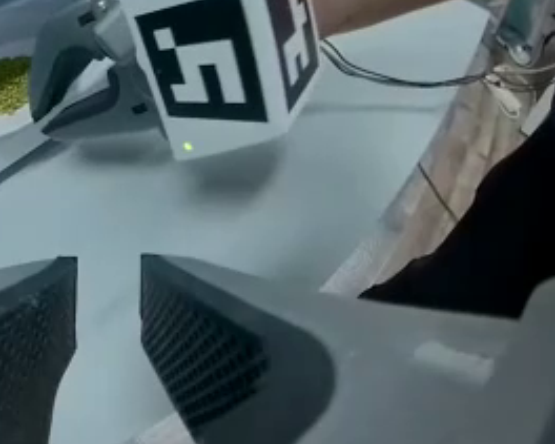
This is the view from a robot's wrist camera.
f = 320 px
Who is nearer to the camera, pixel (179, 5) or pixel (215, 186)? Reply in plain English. Pixel (179, 5), by the look of it.
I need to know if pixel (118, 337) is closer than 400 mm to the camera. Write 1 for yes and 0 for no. 1
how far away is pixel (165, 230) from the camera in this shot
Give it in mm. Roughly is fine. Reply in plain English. Roughly 263 mm.
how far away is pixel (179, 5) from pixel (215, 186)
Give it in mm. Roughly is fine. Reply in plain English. They're about 198 mm apart.
